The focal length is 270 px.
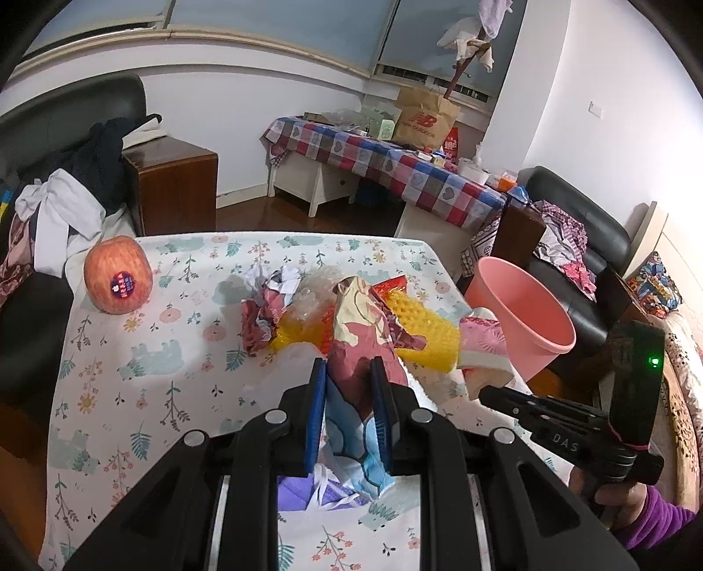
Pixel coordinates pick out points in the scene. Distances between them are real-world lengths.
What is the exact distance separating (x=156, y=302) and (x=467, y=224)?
112.4 cm

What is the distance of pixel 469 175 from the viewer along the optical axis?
1102mm

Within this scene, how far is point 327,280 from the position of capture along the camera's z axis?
0.851ft

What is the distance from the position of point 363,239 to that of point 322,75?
5.103 feet

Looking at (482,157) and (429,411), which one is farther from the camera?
(482,157)

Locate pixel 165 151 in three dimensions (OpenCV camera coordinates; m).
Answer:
(-0.411, -0.328, 0.435)

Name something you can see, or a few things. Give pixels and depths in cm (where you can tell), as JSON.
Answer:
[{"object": "apple", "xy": [117, 281], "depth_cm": 18.0}, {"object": "crumpled red-and-blue printed wrapper", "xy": [367, 351], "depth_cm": 12.3}, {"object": "tabletop", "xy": [132, 395], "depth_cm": 16.1}, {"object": "sleeve", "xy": [659, 513]}]

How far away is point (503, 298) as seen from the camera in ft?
1.612

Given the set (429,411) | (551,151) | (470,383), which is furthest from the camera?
(551,151)

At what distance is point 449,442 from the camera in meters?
0.064

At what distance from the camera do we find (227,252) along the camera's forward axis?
12.40 inches

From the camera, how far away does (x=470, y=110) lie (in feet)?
4.347

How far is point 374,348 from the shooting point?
0.126m

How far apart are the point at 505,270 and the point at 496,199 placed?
0.670 metres

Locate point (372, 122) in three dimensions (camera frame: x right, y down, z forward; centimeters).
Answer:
(12.9, -97.8, 127.7)

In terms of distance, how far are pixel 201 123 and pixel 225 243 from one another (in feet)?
3.704

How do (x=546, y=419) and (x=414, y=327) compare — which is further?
(x=414, y=327)

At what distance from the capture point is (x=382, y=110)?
1266mm
